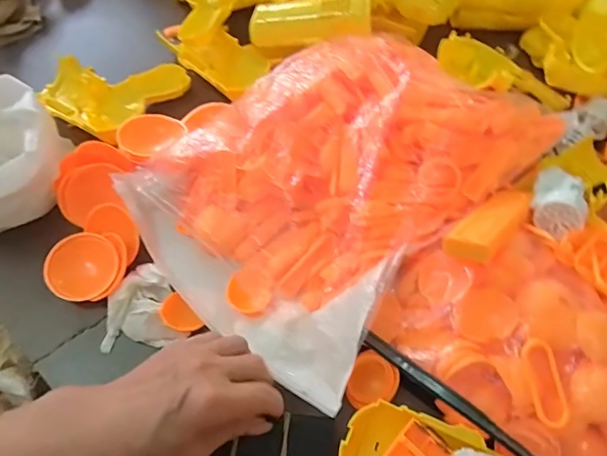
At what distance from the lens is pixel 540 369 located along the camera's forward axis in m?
0.29

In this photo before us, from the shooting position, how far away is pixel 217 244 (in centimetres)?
39.4

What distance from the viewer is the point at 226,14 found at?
1.622 feet

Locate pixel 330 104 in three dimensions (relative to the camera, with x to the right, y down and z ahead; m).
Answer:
(0.023, -0.103, 0.389)

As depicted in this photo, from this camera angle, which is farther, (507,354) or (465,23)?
(465,23)

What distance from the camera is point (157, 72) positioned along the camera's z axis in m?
0.48

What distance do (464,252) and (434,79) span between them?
0.17 meters

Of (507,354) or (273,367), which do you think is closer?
(507,354)

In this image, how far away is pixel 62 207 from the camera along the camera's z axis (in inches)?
15.51

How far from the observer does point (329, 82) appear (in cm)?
39.2

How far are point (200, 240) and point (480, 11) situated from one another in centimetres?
39.5

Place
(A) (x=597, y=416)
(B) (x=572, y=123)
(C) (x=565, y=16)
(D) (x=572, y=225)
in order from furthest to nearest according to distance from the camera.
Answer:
(C) (x=565, y=16), (B) (x=572, y=123), (D) (x=572, y=225), (A) (x=597, y=416)

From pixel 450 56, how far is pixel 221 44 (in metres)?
0.24

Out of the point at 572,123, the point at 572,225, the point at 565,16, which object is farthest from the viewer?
the point at 565,16

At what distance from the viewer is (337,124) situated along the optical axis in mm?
388

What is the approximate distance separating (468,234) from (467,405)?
0.11 meters

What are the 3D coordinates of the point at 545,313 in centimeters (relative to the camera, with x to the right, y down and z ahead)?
(16.0, 5.6, 30.2)

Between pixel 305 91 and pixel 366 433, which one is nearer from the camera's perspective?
pixel 366 433

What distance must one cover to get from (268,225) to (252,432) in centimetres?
16.3

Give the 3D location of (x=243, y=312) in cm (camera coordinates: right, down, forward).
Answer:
(-4.7, 6.7, 36.8)

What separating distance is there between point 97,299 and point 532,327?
1.052 ft

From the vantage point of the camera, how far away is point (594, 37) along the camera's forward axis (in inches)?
17.24

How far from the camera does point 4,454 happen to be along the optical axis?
0.832 feet
